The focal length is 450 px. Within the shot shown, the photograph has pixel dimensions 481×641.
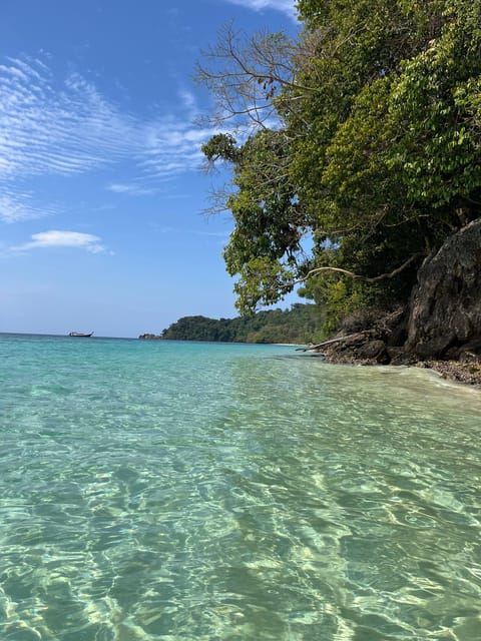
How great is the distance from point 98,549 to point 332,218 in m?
15.1

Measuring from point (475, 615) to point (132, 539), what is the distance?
6.31 ft

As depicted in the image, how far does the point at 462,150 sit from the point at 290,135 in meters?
8.78

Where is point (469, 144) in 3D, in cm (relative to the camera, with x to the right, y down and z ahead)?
(523, -401, 1032)

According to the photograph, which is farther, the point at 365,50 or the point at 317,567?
the point at 365,50

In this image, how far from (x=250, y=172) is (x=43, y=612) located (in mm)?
19380

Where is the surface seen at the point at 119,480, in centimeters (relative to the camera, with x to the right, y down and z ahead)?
(-104, 138, 389)

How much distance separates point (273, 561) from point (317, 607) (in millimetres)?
451

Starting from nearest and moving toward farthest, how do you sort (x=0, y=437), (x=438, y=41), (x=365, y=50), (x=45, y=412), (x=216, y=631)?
1. (x=216, y=631)
2. (x=0, y=437)
3. (x=45, y=412)
4. (x=438, y=41)
5. (x=365, y=50)

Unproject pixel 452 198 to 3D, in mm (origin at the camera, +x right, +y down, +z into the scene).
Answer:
(6767, -3887, 14438)

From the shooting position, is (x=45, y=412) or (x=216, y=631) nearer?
(x=216, y=631)

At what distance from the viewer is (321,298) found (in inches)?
1300

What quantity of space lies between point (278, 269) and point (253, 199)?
3.36m

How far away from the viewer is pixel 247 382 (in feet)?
40.1

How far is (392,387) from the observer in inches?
449

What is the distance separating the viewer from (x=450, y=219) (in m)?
17.1

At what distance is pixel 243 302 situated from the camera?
21578mm

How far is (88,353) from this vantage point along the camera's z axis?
92.5ft

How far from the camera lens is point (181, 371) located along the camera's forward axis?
15.6 m

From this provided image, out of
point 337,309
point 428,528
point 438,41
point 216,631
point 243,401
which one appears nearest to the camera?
point 216,631

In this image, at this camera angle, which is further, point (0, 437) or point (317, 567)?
point (0, 437)

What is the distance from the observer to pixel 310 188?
15.5 m

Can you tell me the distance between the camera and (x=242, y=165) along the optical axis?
71.8 feet
